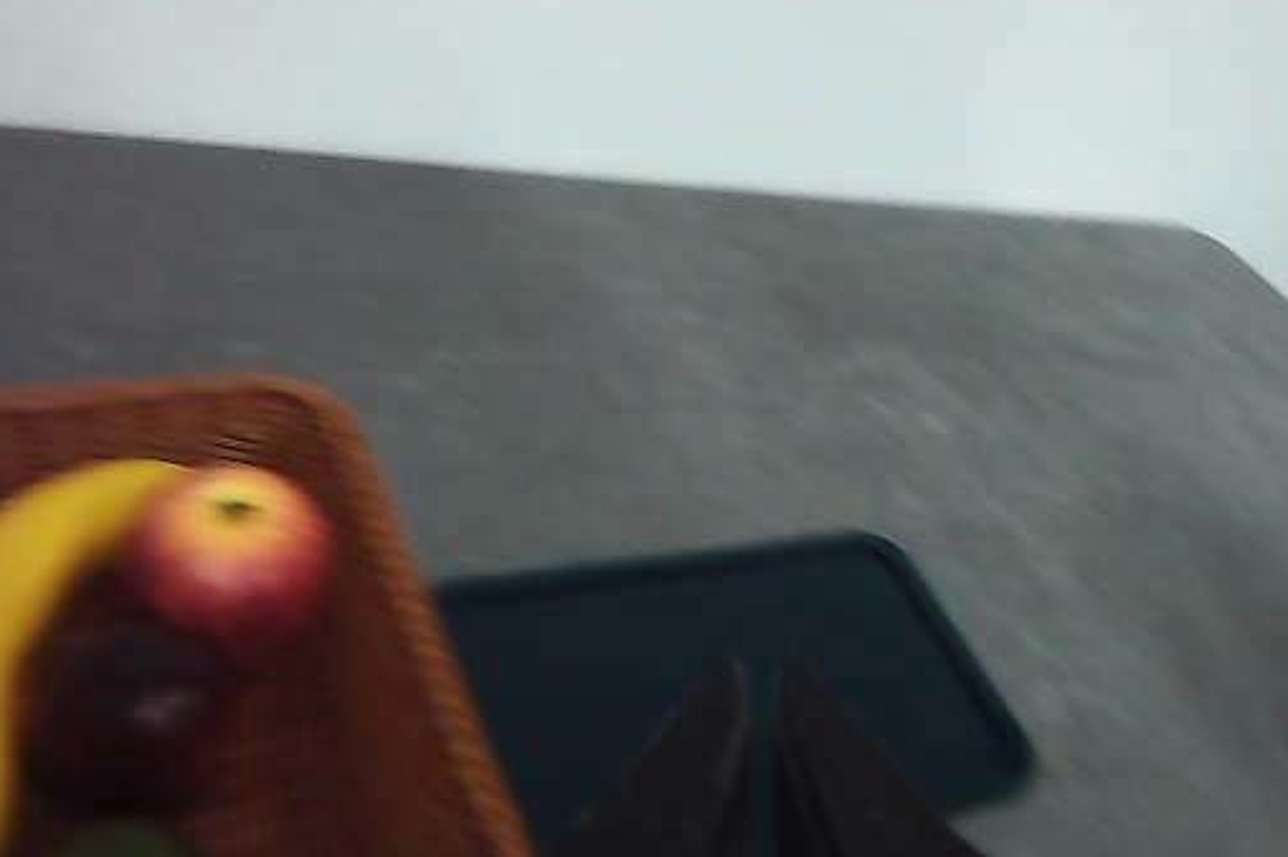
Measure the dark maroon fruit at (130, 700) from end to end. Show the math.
True size ~ 5.7 cm
Edges: (99, 806), (153, 624)
Apparent size = sqrt((153 - 99)**2 + (806 - 624)**2) = 190 px
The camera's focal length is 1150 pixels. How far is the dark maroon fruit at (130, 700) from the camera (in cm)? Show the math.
Depth = focal length * true size / apparent size = 1150 * 5.7 / 190 = 34.5 cm
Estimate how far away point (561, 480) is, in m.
0.599
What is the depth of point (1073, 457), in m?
0.794
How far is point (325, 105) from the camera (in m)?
0.735
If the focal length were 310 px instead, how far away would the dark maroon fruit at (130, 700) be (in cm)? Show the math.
Depth = focal length * true size / apparent size = 310 * 5.7 / 190 = 9.3 cm
